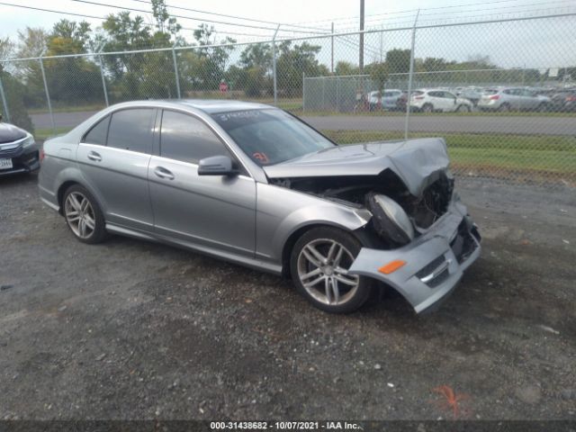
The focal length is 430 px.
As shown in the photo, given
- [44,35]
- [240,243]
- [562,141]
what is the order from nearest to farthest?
[240,243] < [562,141] < [44,35]

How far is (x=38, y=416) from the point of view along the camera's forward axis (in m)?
2.38

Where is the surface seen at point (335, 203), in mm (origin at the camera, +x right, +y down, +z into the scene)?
(349, -90, 3152)

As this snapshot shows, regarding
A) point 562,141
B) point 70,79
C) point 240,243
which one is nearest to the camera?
point 240,243

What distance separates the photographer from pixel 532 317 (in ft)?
10.5

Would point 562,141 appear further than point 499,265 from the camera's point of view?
Yes

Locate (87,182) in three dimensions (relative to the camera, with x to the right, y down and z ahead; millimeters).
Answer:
(-2143, -361, 4562)

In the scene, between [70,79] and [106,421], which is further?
[70,79]

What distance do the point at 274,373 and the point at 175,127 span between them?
248 cm

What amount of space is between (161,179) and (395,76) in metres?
6.83

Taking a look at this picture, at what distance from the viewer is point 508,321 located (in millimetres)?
3154

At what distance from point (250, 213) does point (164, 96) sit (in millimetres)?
9213

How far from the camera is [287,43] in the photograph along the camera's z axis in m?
9.26

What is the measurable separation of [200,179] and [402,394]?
234 cm

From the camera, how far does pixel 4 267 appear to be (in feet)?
14.4

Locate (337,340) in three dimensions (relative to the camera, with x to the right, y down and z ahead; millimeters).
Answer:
(343, 872, 2982)

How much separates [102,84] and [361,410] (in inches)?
489

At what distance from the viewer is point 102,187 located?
4.45 metres

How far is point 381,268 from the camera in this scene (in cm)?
289

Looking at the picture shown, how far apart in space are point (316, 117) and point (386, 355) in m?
9.53

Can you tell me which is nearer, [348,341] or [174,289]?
[348,341]

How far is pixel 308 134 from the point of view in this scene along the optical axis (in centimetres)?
452

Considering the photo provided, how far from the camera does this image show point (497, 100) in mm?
8625
